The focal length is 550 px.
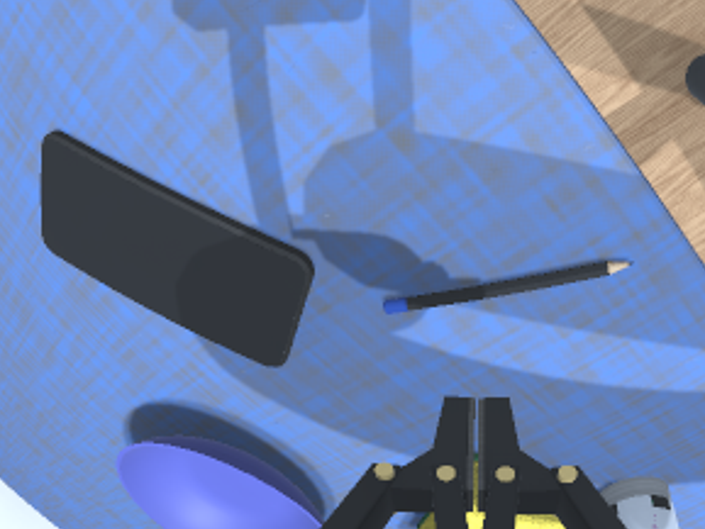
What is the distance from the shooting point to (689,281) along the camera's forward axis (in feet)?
0.69

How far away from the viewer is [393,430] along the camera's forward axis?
0.997ft

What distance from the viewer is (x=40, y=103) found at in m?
0.25

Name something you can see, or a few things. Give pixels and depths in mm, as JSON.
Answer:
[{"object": "pencil", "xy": [503, 286], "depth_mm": 227}, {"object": "bowl", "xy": [220, 500], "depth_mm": 397}, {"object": "phone", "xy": [171, 252], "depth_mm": 261}]

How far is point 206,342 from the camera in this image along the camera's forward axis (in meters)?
0.30

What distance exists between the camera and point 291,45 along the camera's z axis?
199mm

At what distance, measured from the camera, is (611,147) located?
0.617ft

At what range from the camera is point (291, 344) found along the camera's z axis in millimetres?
276
